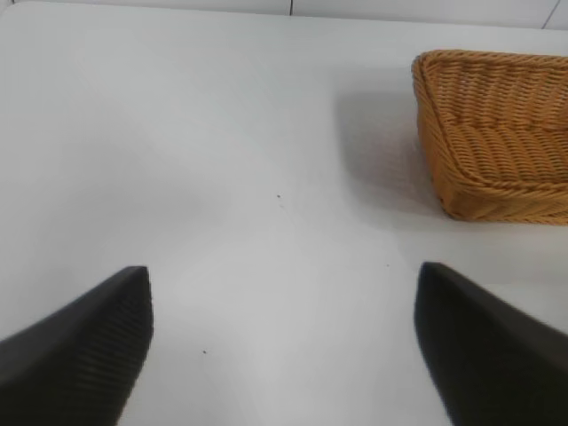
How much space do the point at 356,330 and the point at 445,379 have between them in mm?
281

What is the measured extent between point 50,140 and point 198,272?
0.229 m

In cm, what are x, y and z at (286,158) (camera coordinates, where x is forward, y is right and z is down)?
(49.6, -0.4, -4.6)

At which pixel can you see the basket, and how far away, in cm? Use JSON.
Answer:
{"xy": [497, 134], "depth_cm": 51.9}

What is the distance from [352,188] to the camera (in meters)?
0.477

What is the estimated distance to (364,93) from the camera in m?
0.575

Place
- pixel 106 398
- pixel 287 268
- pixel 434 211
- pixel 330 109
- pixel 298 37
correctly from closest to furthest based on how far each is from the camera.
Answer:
pixel 106 398, pixel 287 268, pixel 434 211, pixel 330 109, pixel 298 37

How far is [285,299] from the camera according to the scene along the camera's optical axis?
1.285ft

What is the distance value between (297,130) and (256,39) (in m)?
0.183

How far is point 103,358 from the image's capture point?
0.094 m

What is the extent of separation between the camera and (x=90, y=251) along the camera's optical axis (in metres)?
0.407

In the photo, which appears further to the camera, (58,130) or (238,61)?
(238,61)

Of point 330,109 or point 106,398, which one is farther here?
point 330,109

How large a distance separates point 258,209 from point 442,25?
0.444 meters

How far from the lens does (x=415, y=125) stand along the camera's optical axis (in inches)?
21.49

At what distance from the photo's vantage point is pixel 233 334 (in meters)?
0.370

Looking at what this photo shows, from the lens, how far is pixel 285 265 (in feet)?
1.354

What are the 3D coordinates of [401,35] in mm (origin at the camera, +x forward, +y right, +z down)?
(664, 161, -239)
